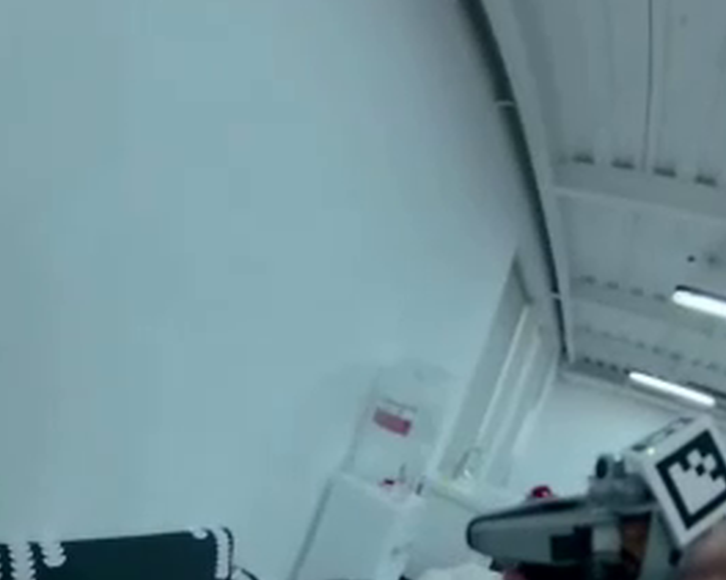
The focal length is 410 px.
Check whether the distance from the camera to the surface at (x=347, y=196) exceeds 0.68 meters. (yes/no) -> yes
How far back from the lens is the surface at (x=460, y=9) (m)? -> 2.040
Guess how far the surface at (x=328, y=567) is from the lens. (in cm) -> 147.6
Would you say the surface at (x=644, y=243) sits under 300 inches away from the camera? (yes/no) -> yes
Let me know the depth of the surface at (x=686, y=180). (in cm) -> 249.0
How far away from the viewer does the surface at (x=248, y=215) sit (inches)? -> 45.7
